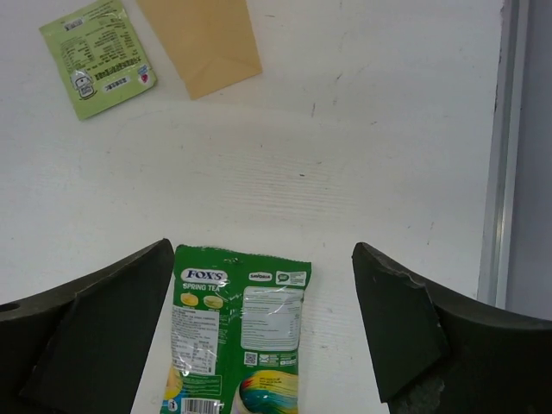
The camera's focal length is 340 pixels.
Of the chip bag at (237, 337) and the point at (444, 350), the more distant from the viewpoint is the chip bag at (237, 337).
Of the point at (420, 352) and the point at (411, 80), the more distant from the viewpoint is the point at (411, 80).
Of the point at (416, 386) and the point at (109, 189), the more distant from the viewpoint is the point at (109, 189).
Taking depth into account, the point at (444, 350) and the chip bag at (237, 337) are 10.5 inches apart.
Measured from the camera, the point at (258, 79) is 13.8 inches away.
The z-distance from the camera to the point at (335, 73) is 13.8 inches.
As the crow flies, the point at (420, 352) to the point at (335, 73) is 12.8 inches.
